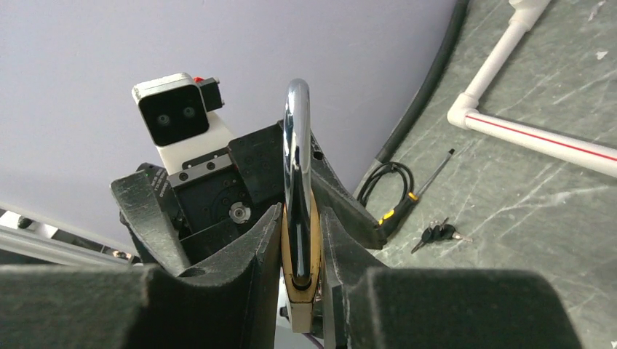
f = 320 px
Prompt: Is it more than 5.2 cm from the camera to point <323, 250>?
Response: yes

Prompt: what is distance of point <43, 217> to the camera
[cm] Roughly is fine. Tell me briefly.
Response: I'd estimate 67 cm.

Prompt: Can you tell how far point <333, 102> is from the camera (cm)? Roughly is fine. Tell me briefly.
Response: 68 cm, roughly.

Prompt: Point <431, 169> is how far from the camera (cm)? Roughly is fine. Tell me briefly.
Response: Looks like 54 cm.

